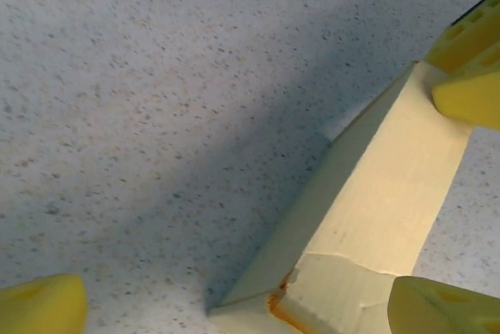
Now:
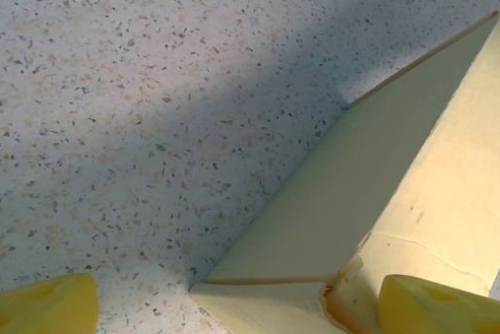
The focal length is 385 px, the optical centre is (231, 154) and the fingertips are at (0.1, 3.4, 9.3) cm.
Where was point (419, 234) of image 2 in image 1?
[343, 250]
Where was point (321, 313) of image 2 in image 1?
[269, 315]
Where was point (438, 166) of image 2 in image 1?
[358, 197]
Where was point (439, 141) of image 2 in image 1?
[358, 178]
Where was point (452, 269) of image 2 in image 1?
[372, 272]
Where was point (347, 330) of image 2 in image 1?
[287, 323]
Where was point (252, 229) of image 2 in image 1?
[254, 253]
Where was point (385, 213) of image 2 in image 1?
[314, 238]
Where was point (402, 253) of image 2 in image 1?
[329, 265]
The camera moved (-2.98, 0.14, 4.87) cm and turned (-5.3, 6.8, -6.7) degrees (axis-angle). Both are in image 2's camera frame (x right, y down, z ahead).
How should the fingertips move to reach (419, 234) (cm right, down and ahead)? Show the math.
Same point in image 1: (343, 250)
Lens distortion: small
With the camera's turn undone = (343, 250) rotated by (5.3, -6.8, 6.7) degrees = (284, 220)
Shift in x = 284 - 419 = -135 px
Pixels from centre = 284 - 231 = 53 px
Depth = (focal length · move right - pixels from centre · move ahead) / shift = (385 · (-2.98) - 53 · 4.87) / (-135) = (-1147.3 - 258.11) / (-135) = -1405.41 / (-135) = 10.4 cm
Right of the camera = (x - centre x) · depth / focal length = (419 - 231) · 10.4 / 385 = 5.1 cm
Down from the camera = (y - centre y) · depth / focal length = (234 - 154) · 10.4 / 385 = 2.2 cm
Offset = (right, down, depth) - fingertips = (5.1, 2.2, 10.4) - (0.1, 3.4, 9.3) = (5.0, -1.2, 1.1) cm
Between the fingers? no
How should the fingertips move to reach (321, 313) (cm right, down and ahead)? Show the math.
Same point in image 1: (269, 315)
Lens distortion: small
With the camera's turn undone = (269, 315) rotated by (5.3, -6.8, 6.7) degrees = (206, 275)
Shift in x = 206 - 321 = -115 px
Pixels from centre = 206 - 231 = -25 px
Depth = (focal length · move right - pixels from centre · move ahead) / shift = (385 · (-2.98) - (-25) · 4.87) / (-115) = (-1147.3 - (-121.75)) / (-115) = -1025.55 / (-115) = 8.9 cm
Right of the camera = (x - centre x) · depth / focal length = (321 - 231) · 8.9 / 385 = 2.1 cm
Down from the camera = (y - centre y) · depth / focal length = (313 - 154) · 8.9 / 385 = 3.7 cm
Offset = (right, down, depth) - fingertips = (2.1, 3.7, 8.9) - (0.1, 3.4, 9.3) = (2.0, 0.3, -0.4) cm
Between the fingers? yes
